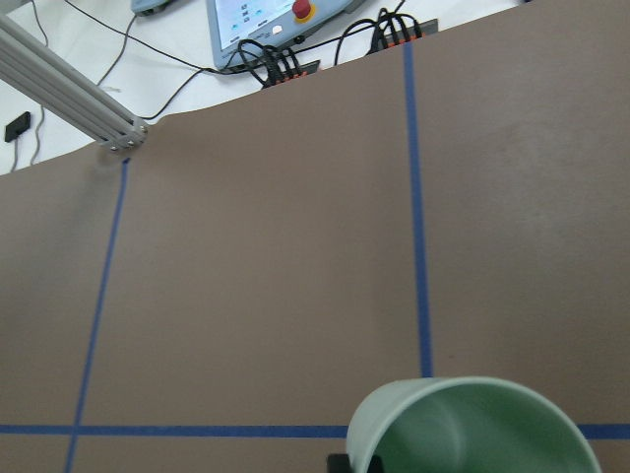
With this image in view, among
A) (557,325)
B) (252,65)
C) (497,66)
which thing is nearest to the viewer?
(557,325)

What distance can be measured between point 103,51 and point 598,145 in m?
0.973

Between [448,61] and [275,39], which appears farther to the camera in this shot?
[275,39]

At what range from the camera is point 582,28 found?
1.403 ft

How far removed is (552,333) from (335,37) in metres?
0.518

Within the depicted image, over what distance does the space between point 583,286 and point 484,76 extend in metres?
0.226

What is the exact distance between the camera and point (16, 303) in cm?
64.5

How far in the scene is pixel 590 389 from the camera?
12.99 inches

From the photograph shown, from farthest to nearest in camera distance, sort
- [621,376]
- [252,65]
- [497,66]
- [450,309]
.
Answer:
[252,65] → [497,66] → [450,309] → [621,376]

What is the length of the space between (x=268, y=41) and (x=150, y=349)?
0.516 metres

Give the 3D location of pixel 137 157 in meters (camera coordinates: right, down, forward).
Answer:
(-0.252, -0.110, 0.642)

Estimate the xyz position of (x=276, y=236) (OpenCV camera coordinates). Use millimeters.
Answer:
(-43, 1, 494)

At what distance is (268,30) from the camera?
0.758 meters

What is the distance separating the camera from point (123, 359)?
52.5 centimetres

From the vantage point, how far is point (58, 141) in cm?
95.2

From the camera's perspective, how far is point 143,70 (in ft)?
2.999

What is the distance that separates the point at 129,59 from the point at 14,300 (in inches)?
21.71

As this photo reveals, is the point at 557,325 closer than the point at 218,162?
Yes

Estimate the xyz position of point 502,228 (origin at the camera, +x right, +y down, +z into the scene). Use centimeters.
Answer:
(16.4, -0.6, 39.7)

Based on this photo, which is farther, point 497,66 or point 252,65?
point 252,65

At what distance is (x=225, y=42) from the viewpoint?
0.798 metres

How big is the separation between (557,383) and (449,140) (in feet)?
0.776

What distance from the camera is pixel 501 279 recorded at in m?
0.382
